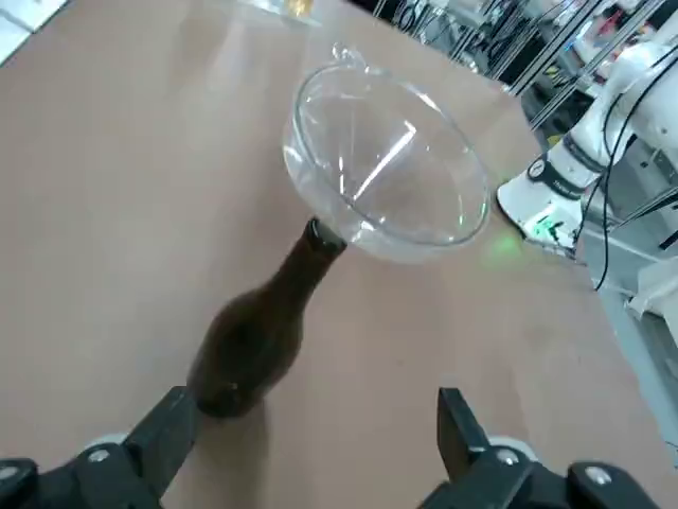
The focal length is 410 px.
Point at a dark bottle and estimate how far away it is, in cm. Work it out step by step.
Pixel: (252, 339)
Edge pixels: (240, 296), (298, 350)
Span in the image = √((298 − 240)² + (350 − 296)²) = 79 px
True span ≈ 6.8 cm
Distance = focal length × true span ÷ span in the image = 410 × 6.8 ÷ 79 = 35.3 cm
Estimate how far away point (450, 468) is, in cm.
12.1
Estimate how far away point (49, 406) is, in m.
0.39
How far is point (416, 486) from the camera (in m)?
0.50
